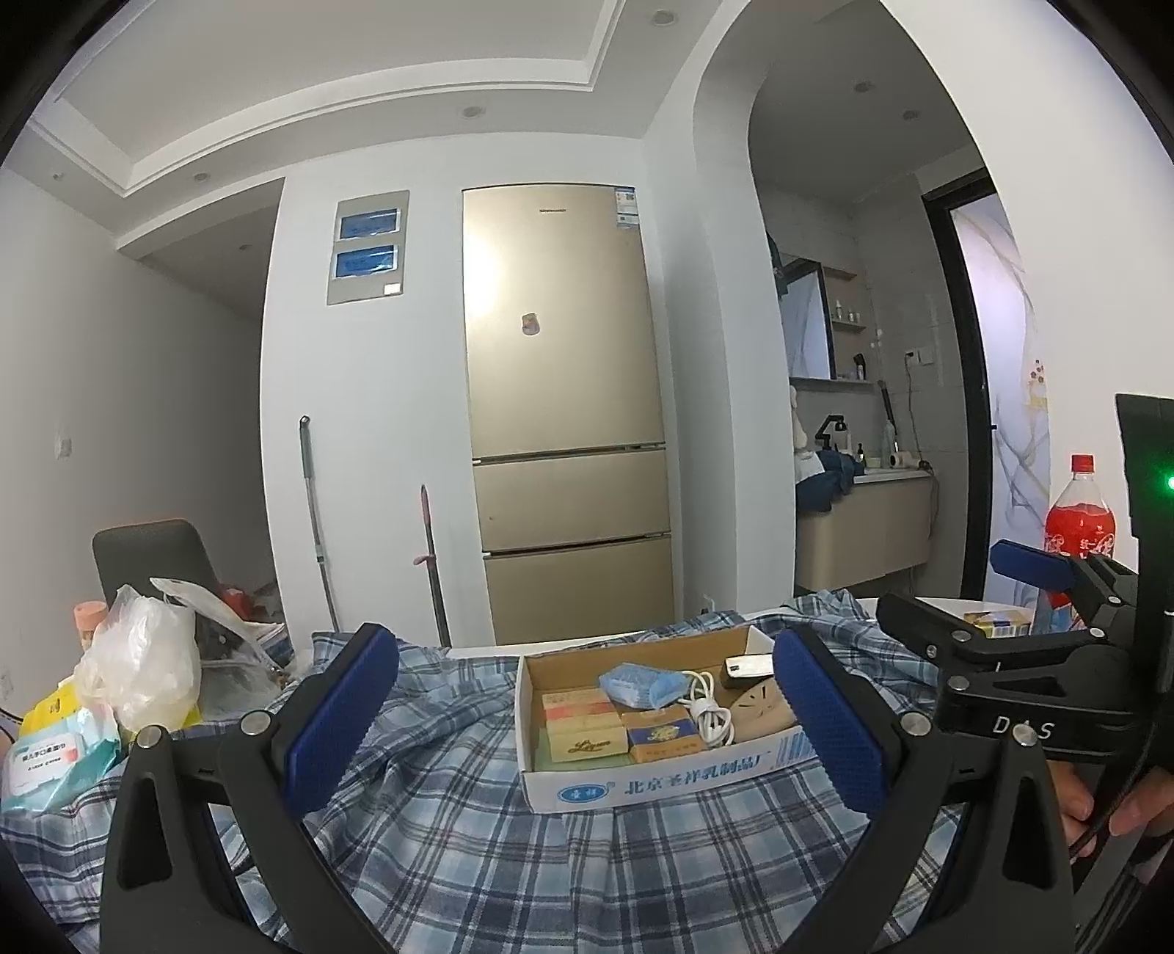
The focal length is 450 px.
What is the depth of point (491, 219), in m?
1.091
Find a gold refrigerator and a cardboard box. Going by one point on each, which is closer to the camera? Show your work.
Gold refrigerator: at (564, 389), depth ≈ 117.1 cm
Cardboard box: at (588, 789), depth ≈ 23.9 cm
Depths: 23.9 < 117.1
Closer to the camera: cardboard box
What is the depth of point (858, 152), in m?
1.366
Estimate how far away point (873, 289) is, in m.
1.858
